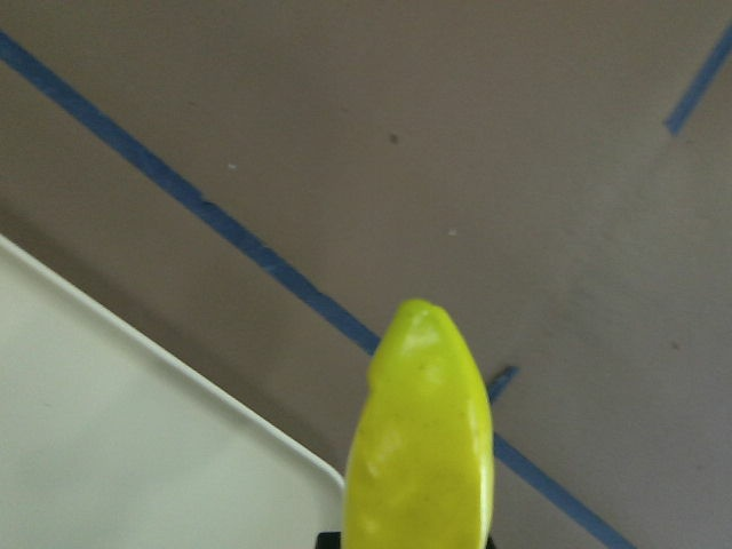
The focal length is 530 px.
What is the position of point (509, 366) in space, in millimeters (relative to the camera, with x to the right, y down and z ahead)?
(75, 47, 279)

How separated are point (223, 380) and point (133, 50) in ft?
0.499

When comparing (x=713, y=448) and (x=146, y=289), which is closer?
(x=146, y=289)

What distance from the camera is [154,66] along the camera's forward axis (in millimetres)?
236

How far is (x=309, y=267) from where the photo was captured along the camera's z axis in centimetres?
25.3

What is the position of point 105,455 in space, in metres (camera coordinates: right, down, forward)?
(-0.113, 0.077, 0.229)

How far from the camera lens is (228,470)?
241 millimetres

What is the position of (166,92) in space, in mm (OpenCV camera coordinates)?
(-89, -83, 237)

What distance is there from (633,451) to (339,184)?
8.66 inches

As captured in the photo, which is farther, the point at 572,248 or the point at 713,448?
the point at 713,448

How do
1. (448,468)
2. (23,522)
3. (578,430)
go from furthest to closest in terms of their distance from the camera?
(578,430)
(23,522)
(448,468)

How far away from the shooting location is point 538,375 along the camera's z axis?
0.283 metres

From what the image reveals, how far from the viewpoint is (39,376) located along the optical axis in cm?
22.3

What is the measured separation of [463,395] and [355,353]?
13.5 cm

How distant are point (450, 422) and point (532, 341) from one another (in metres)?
0.170

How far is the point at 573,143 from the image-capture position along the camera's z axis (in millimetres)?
288

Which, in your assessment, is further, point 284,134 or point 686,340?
point 686,340

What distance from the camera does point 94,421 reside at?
0.749 ft

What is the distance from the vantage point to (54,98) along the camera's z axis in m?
0.227

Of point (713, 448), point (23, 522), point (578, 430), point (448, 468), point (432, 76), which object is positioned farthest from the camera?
point (713, 448)

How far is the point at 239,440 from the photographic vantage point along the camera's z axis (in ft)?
0.796

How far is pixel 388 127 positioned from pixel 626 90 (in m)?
0.141

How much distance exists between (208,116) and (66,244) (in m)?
0.083
